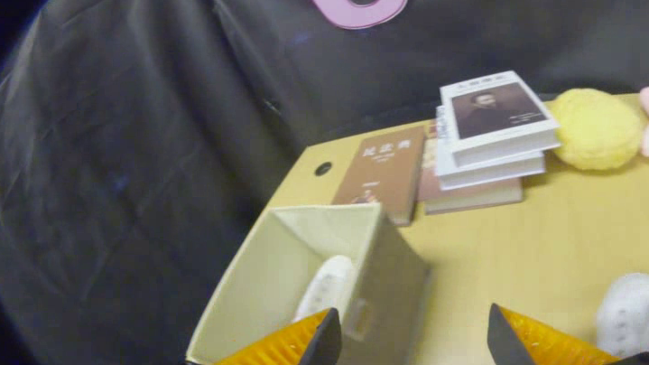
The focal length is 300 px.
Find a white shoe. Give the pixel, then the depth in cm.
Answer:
(325,285), 41.3 cm

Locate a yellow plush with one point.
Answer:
(598, 127)

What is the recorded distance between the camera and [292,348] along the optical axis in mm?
102

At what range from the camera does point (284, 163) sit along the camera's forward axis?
1.06 metres

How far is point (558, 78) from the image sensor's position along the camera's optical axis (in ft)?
1.71

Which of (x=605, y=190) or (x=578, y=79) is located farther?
(x=578, y=79)

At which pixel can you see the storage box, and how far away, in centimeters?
[382,297], 26.9 centimeters

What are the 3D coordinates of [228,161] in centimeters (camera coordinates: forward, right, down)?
(95.4, -32.4, -8.2)

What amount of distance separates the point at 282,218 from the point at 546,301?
0.37 m

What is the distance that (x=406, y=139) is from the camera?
0.61 m

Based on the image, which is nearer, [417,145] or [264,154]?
[417,145]

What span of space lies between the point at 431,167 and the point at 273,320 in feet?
1.26

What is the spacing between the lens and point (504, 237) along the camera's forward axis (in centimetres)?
34.9

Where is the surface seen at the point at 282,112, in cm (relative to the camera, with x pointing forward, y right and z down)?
(102.5, -15.8, -28.0)

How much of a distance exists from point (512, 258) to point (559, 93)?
562 mm

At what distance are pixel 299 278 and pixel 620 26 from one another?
92.0cm

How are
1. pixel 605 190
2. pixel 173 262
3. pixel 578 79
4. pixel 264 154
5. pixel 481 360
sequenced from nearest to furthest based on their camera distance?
pixel 481 360 → pixel 605 190 → pixel 578 79 → pixel 173 262 → pixel 264 154

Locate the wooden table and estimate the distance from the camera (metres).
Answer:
(607, 226), 0.252 metres

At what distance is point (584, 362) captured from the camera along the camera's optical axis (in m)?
0.05

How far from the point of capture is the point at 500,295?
291 mm

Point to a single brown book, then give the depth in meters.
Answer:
(384,172), 0.560 meters

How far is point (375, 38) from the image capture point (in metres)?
0.71
